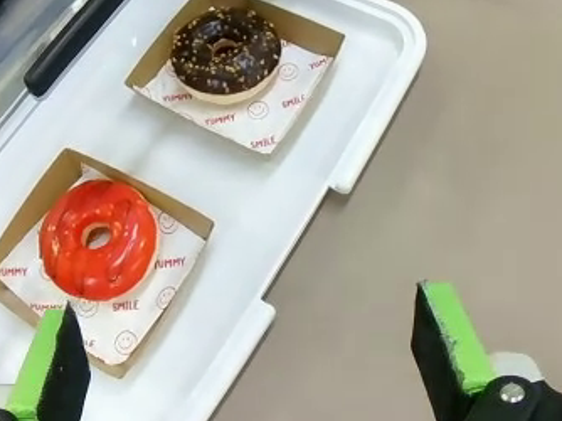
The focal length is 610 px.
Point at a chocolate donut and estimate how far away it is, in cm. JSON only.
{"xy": [227, 51], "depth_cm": 49.9}
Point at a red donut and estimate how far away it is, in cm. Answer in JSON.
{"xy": [90, 273], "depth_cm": 41.3}
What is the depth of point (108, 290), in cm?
41.2
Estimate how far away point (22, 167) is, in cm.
50.4
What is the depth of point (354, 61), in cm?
50.8
